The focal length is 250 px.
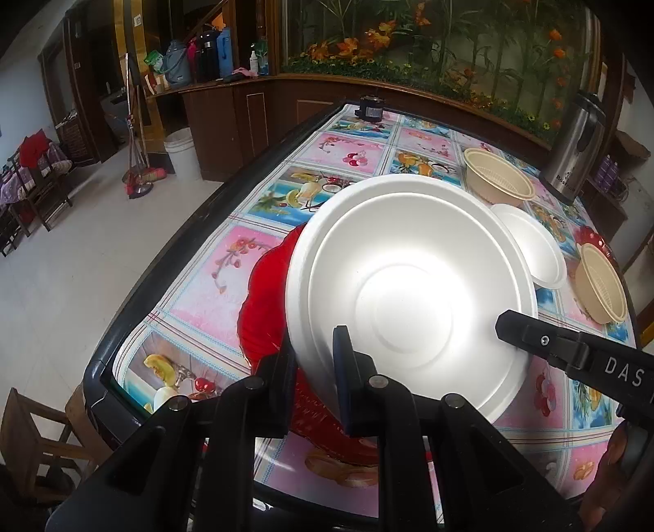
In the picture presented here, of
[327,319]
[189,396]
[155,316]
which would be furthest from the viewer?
[155,316]

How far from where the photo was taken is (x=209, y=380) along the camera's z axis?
0.548ft

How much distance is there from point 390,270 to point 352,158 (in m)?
0.287

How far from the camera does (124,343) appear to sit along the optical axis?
0.578ft

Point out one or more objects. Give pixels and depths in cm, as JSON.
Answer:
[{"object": "tilted white bowl", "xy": [408, 295], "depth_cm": 15.9}]

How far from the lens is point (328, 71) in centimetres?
104.8

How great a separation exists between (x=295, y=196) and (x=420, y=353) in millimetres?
241

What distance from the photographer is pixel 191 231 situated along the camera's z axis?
10.76 inches

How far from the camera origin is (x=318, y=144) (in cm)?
41.6

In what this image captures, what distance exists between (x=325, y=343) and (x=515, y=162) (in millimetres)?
706

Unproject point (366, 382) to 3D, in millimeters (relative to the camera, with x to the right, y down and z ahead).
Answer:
(17, 38, 77)

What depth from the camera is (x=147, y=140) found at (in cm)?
159.2

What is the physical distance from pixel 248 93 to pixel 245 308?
4.783 ft

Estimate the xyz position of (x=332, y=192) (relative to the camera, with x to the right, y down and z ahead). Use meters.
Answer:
(0.024, -0.100, 0.322)

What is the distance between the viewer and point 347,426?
0.215ft

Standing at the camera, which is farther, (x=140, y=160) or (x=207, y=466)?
(x=140, y=160)

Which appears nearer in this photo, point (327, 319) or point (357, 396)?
point (357, 396)

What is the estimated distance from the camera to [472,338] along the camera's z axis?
0.141 m
